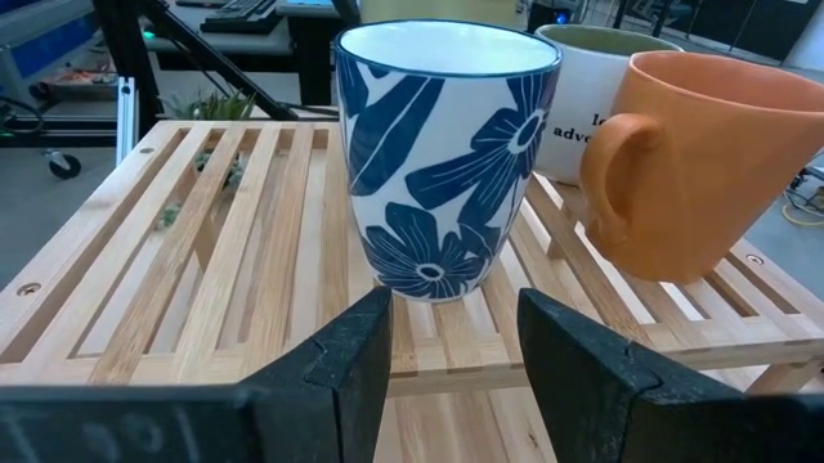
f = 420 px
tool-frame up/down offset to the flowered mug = up 31 millimeters
